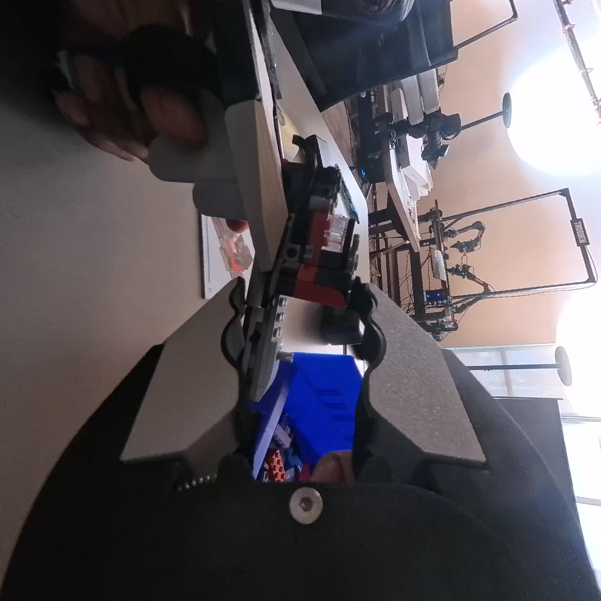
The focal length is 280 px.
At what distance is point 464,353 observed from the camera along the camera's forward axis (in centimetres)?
349.7

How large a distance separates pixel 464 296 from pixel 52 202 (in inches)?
117.89

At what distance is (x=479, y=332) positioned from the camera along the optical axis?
342.6 cm

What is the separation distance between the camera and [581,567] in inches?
1.74

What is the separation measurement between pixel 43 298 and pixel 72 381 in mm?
46

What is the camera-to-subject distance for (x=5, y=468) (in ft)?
0.419

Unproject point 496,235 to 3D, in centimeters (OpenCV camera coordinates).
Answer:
(245.2, -79.5, 350.6)

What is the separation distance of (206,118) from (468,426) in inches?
5.75

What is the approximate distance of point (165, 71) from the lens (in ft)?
0.381

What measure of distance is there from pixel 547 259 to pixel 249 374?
420.7 centimetres

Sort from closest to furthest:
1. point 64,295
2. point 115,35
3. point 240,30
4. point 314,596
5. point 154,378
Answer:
point 314,596 → point 154,378 → point 240,30 → point 115,35 → point 64,295

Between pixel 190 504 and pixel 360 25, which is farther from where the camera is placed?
pixel 360 25

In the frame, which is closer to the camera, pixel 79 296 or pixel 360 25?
pixel 79 296

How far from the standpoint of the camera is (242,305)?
0.127 m

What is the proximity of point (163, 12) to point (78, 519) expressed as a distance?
17.0 cm

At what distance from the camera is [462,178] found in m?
3.938

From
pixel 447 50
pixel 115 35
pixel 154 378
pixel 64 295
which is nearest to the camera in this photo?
pixel 154 378

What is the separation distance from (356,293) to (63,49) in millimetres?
192

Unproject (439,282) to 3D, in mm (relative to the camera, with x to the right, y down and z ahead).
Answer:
(1750, -200, 3505)

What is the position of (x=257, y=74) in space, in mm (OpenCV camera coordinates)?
(-16, -84, 110)

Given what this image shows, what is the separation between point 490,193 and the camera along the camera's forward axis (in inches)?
146.26

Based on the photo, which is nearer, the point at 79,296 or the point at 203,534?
the point at 203,534

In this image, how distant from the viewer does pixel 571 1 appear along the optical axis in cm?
381.8
